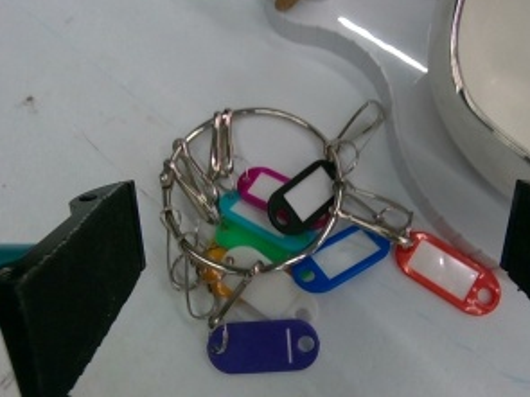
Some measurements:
At its longest, the blue tag at (x=263, y=347) measures roughly 4.7 centimeters.
The true width of the blue tag at (x=263, y=347) is 2.0 centimeters.
